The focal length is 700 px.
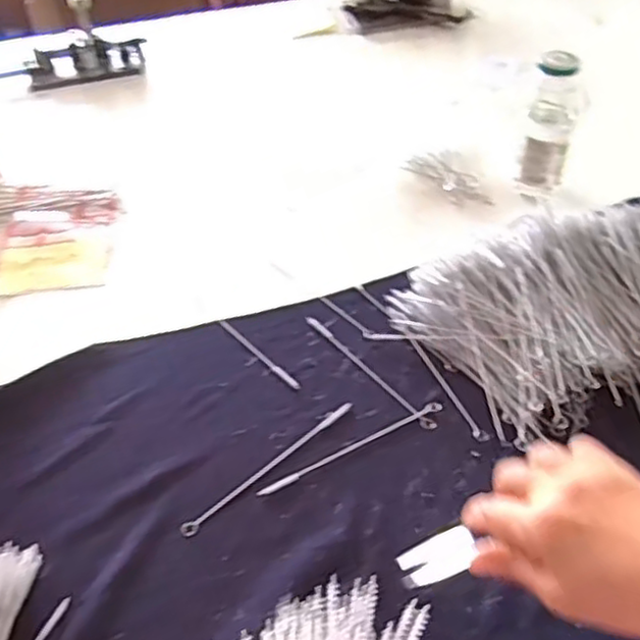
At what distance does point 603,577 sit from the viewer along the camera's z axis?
1.083ft

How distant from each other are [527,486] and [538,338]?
0.248 m

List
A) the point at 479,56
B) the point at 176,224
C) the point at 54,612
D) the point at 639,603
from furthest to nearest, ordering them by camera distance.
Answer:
1. the point at 479,56
2. the point at 176,224
3. the point at 54,612
4. the point at 639,603

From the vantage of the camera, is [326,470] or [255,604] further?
[326,470]

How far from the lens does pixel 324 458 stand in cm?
58.1

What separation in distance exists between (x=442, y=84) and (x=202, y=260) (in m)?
0.453

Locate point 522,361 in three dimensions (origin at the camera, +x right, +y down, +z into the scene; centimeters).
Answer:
(17.5, 3.6, 59.5)

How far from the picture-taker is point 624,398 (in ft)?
1.870

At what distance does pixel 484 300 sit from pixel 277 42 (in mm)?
649

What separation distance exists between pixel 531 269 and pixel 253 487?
1.055 feet

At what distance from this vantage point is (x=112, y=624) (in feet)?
1.635

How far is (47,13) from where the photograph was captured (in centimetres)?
169.2

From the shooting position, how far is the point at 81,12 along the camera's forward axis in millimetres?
1035

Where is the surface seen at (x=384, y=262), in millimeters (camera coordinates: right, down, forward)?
(68, -60, 727)

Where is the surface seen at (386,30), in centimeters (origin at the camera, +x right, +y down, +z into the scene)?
(10.7, -46.3, 110.9)

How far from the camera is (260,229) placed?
2.568ft

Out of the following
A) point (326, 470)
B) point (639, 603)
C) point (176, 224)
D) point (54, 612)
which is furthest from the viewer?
point (176, 224)

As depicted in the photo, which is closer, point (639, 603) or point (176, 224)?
point (639, 603)

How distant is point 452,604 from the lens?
49.3 cm

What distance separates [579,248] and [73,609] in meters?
0.522

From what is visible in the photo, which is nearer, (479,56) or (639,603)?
(639,603)

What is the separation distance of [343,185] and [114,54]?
43.9 centimetres

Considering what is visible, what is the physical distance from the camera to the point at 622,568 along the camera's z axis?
1.071 ft
